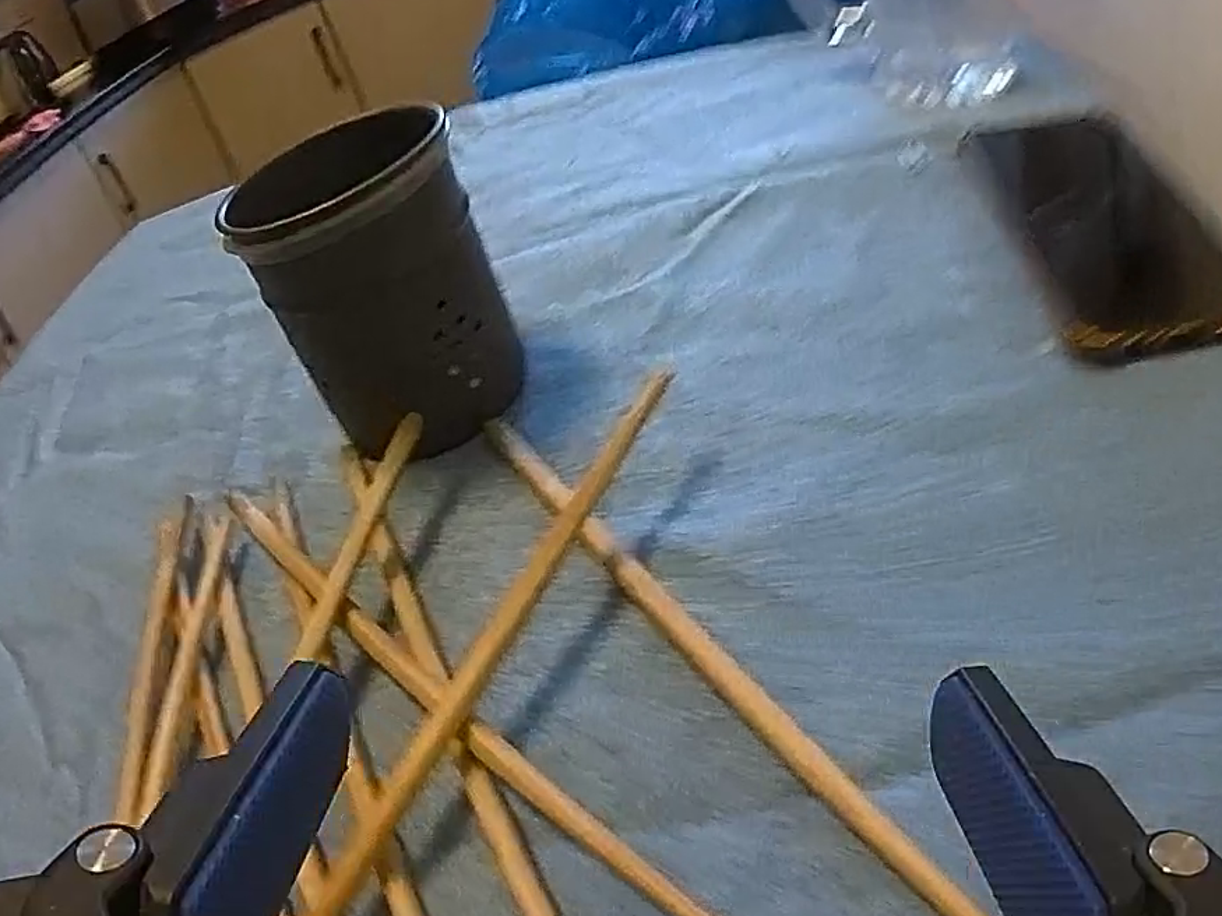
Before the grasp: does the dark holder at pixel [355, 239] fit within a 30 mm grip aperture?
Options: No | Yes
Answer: No
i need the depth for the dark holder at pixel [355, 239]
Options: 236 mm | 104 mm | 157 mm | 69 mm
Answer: 236 mm
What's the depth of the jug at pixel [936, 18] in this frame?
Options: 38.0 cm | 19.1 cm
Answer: 38.0 cm
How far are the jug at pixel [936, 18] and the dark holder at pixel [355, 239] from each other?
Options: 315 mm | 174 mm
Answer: 315 mm
